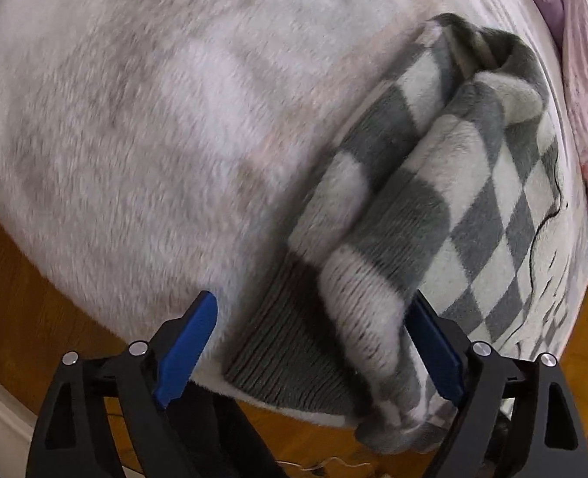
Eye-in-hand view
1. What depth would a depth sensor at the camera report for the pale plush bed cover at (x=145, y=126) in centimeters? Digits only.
9.9
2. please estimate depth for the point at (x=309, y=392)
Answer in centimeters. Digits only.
12.0
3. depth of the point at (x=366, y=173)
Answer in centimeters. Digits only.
11.2
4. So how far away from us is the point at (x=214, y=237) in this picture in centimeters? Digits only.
11.6
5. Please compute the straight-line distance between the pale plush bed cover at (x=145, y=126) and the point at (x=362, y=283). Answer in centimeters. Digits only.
11.5
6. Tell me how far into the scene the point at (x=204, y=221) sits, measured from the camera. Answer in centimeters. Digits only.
11.5
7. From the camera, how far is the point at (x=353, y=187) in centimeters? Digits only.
11.0
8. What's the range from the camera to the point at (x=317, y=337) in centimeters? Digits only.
11.7
